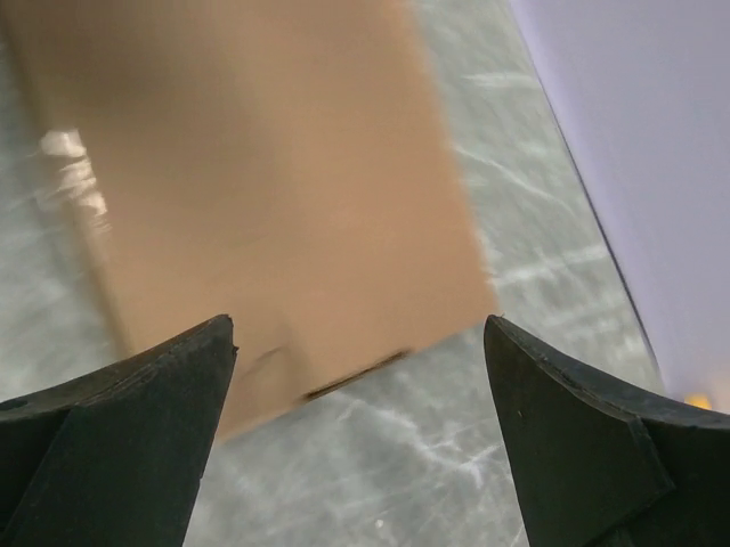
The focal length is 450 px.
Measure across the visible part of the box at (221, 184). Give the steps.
Actual size ≈ 23.1 cm
Endpoints: (79, 229), (439, 117)
Size in pixels = sqrt((439 - 79)^2 + (229 - 117)^2) = 377 px
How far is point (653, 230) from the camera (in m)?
0.355
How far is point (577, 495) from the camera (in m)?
0.081
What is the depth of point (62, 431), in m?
0.068
